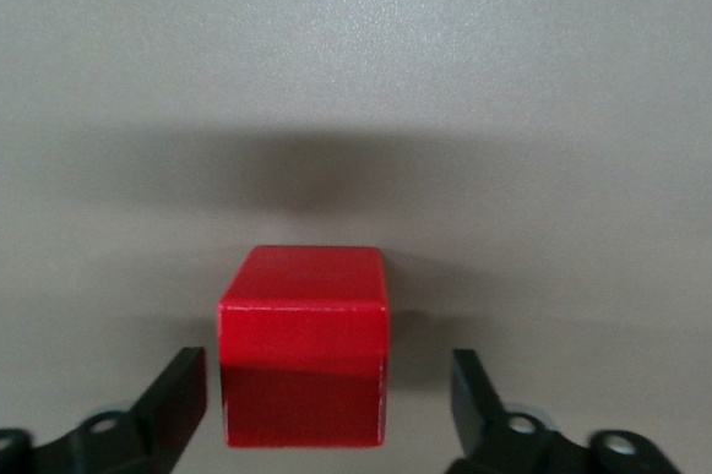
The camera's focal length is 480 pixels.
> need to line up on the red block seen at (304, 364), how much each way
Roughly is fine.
6 millimeters left; 12 millimeters up
